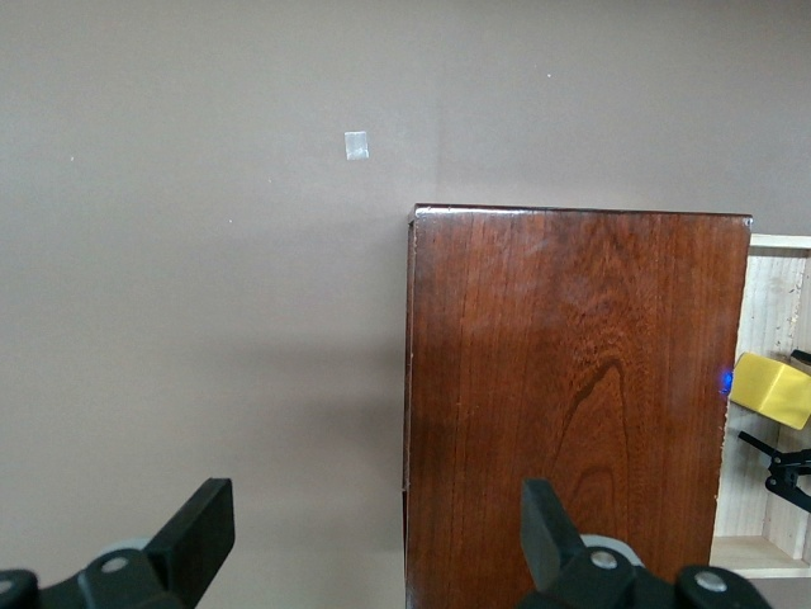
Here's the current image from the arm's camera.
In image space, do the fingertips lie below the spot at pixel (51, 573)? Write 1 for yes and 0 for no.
0
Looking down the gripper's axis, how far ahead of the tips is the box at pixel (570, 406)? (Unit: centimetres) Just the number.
21.9
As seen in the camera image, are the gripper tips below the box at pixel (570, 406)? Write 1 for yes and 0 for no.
1
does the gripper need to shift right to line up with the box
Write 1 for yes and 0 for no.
1
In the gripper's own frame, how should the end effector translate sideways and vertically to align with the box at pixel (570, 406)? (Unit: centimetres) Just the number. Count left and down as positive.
-13.7, 3.3
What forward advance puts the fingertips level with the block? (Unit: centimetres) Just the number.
27.2
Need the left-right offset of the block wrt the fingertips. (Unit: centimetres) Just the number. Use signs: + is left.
-33.5
